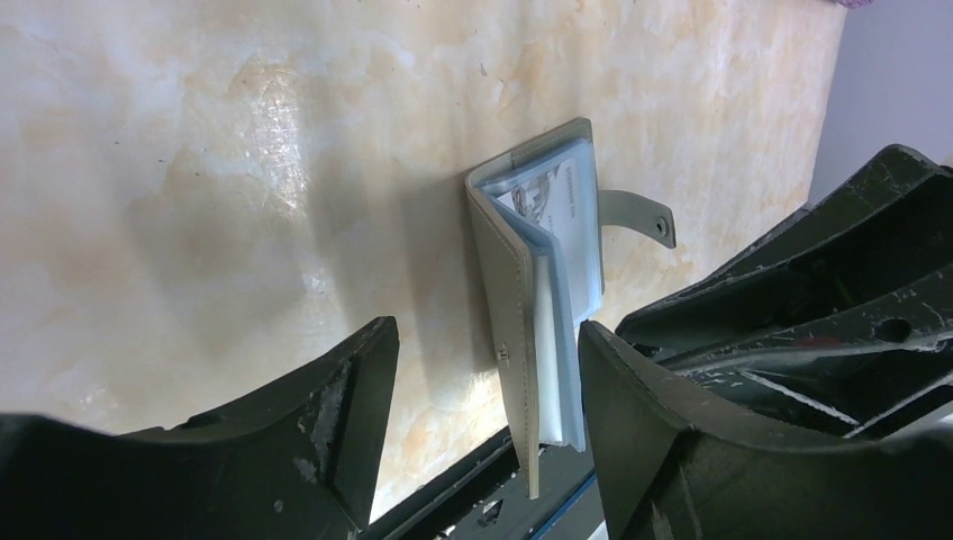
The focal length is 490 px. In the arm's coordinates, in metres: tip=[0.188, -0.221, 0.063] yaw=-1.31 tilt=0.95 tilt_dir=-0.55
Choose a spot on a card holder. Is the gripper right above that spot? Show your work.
Card holder: pixel (544, 281)
Where the gripper would land: (388, 295)
Offset right in the picture: about 0.015 m
Offset up in the picture: about 0.016 m
Picture right, in the arm's axes = (cos(yaw), sin(yaw)) = (cos(-1.31), sin(-1.31)) = (0.258, -0.966)
Picture up, in the arm's axes = (-sin(yaw), cos(yaw)) = (0.966, 0.258)
Move = offset right * picture right + offset up * picture up = 0.015 * (0.258, -0.966) + 0.016 * (0.966, 0.258) = (0.019, -0.010) m
New position = tip + move = (0.188, -0.221) + (0.019, -0.010) = (0.207, -0.231) m
Length of the move = sqrt(0.019^2 + (-0.010)^2) = 0.021 m
Lined up (within 0.02 m)? 0.021 >= 0.02, so no
